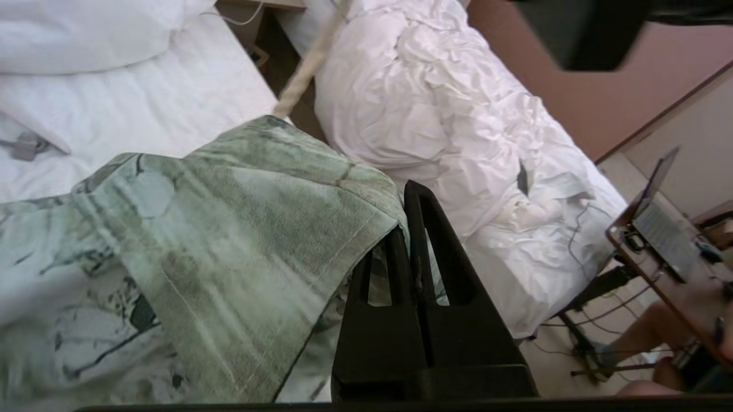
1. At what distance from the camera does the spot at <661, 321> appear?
Its depth is about 1.515 m.
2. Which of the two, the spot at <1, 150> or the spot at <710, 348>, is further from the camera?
The spot at <710, 348> is further away.
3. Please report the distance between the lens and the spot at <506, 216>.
Looks like 1.162 m.
